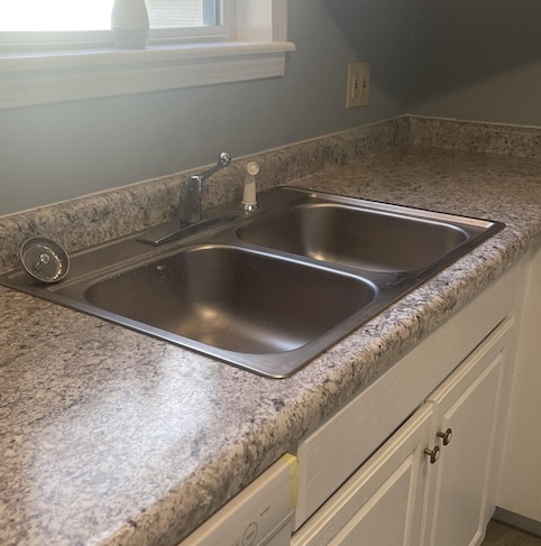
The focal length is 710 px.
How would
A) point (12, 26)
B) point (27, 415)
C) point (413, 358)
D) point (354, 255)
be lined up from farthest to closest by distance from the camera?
point (354, 255) → point (12, 26) → point (413, 358) → point (27, 415)

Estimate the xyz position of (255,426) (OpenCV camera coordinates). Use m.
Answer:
(-0.02, 0.15, 0.70)

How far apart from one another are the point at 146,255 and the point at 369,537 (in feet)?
1.88

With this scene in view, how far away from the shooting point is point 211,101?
4.86ft

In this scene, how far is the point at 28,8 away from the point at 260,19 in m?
0.54

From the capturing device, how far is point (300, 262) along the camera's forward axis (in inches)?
46.3

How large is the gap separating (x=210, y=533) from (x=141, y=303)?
22.6 inches

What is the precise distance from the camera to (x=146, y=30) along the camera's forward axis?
1330 mm

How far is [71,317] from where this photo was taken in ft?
3.12

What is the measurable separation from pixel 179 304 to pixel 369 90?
107cm

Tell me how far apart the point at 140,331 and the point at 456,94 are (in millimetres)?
1535

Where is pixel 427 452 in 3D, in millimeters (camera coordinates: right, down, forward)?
(252, 290, 1144)

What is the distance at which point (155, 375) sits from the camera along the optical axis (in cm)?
80

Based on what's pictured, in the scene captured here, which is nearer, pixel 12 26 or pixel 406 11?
pixel 12 26

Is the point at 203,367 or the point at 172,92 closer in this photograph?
the point at 203,367

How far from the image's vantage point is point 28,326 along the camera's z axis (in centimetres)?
92

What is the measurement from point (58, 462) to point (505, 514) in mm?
1502

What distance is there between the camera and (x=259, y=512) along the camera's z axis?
706mm

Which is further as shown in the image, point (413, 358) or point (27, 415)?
point (413, 358)

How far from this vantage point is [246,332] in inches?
49.0

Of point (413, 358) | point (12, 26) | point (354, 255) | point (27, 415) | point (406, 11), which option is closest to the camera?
point (27, 415)

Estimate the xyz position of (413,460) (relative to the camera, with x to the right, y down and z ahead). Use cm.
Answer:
(22, 30, 112)

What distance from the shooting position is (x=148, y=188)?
133 centimetres
